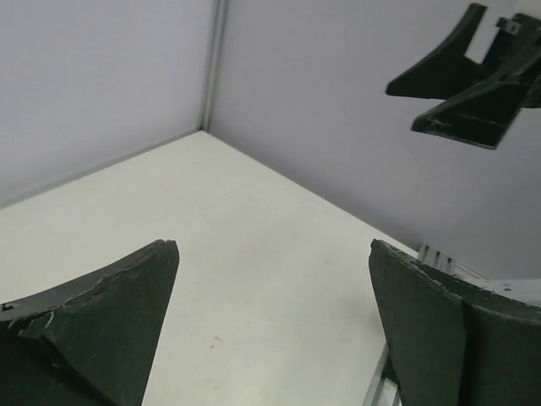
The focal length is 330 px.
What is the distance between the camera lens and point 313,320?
58.9 centimetres

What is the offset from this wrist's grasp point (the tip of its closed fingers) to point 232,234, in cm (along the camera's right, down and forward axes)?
(-8.1, 4.2, 55.4)

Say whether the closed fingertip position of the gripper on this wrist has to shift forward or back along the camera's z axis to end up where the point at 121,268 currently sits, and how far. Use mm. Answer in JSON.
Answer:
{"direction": "back", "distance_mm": 45}

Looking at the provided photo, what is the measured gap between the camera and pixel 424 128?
0.32m

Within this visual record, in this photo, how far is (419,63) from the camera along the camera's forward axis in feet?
1.22

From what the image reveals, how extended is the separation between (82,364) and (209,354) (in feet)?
1.51

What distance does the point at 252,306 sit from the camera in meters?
0.58

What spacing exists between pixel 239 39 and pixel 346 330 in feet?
2.44

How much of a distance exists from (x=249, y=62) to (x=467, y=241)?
27.88 inches

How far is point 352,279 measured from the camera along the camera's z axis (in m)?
0.69

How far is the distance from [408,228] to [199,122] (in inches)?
26.70

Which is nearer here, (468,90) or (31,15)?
(468,90)

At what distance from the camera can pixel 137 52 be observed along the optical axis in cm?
71.3

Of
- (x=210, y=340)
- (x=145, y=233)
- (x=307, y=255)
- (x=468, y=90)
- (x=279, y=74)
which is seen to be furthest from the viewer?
(x=279, y=74)

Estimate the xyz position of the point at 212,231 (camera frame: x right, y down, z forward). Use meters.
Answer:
(-0.122, 0.052, 0.696)

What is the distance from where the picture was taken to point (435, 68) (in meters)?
0.37

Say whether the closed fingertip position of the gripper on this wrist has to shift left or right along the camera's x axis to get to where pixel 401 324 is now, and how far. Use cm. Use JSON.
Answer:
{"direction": "right", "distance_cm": 4.3}

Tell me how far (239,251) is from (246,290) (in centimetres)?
9.4

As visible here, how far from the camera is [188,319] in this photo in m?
0.53

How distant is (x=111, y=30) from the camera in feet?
2.09

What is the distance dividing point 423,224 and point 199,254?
55.1cm

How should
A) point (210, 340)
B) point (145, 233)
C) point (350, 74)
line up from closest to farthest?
point (210, 340), point (145, 233), point (350, 74)

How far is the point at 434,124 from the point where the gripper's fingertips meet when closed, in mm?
243

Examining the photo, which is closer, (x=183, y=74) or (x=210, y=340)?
(x=210, y=340)

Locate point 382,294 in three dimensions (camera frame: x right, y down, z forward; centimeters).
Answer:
(4.4, 3.4, 12.9)

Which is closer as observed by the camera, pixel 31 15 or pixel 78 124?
pixel 31 15

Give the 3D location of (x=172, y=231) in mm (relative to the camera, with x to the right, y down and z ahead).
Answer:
(-198, 50, 669)
